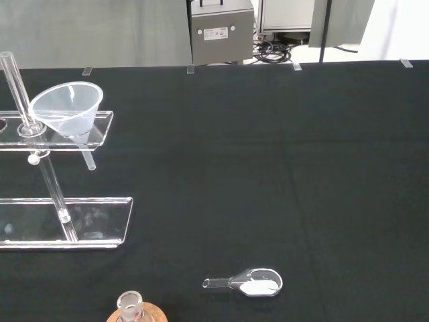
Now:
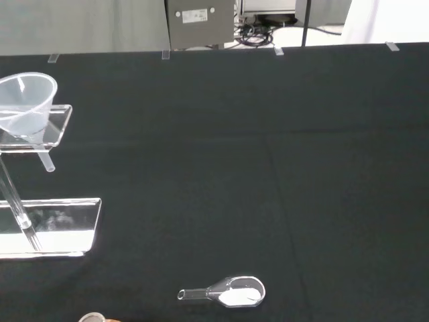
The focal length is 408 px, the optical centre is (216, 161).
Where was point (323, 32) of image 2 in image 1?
[340, 49]
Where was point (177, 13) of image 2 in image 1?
[199, 31]
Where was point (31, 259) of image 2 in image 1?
[69, 250]
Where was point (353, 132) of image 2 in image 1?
[367, 142]
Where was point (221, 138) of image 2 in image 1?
[242, 146]
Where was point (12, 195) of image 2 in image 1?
[56, 191]
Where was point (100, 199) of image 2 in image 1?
[131, 198]
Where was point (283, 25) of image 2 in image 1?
[301, 42]
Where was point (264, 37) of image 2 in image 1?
[282, 55]
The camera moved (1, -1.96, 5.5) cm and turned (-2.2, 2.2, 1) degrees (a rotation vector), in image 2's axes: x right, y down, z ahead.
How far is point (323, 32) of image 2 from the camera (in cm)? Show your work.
Same point in image 1: (340, 49)
Lens distortion: small
Without the rotation = (340, 49) rotated by (2.2, -2.2, -1) degrees = (322, 31)
Disparity in x = 322 − 323 = -1 px, too small to triangulate
Depth ≈ 211.8 cm
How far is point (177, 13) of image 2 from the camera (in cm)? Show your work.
Same point in image 1: (199, 31)
Lens distortion: small
Without the rotation = (199, 31) rotated by (2.2, -2.2, -1) degrees = (181, 14)
Disparity in x = 181 − 177 = 4 px, too small to triangulate
Depth ≈ 157.2 cm
